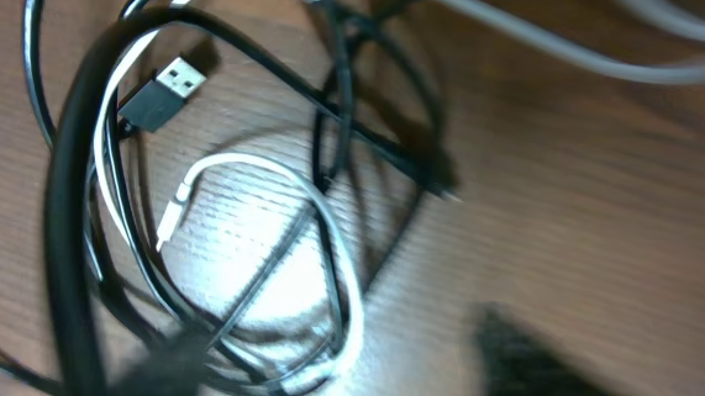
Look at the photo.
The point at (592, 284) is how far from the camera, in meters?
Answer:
Close to 0.15 meters.
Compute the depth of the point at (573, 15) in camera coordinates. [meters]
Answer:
I'd say 0.13 meters.
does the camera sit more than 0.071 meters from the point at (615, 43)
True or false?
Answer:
True.
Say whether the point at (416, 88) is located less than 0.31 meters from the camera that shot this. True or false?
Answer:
True.
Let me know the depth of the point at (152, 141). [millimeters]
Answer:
It's about 153 millimeters away.
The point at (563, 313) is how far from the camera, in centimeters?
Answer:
I'd say 16 centimeters.
